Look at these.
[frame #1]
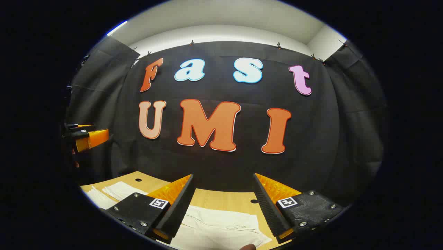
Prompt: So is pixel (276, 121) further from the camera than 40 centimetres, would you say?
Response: Yes

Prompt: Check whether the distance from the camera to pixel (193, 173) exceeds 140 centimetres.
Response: No

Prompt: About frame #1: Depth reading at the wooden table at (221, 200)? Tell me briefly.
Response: Depth: 54.3 centimetres.

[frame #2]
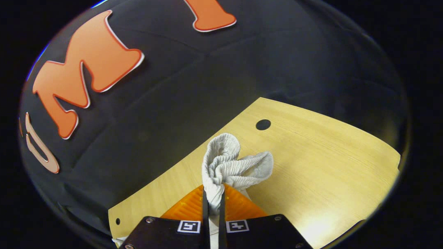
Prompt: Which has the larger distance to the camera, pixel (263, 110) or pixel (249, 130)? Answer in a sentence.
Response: I'd go with pixel (263, 110).

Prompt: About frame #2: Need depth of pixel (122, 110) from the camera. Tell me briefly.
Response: 30.4 centimetres or so.

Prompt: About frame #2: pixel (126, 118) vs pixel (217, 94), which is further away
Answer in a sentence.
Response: Pixel (217, 94), it's more distant.

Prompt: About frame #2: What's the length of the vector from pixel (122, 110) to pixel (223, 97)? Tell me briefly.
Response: Around 35.3 centimetres.

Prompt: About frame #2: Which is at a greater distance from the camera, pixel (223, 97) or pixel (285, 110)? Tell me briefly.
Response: Pixel (223, 97), by depth.

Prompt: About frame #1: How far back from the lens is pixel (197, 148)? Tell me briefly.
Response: 65.3 centimetres, roughly.

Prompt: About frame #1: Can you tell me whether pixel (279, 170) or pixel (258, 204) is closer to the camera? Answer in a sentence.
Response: Pixel (258, 204) is closer to the camera.

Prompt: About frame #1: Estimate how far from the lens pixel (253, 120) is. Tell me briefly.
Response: About 62.3 centimetres from the camera.

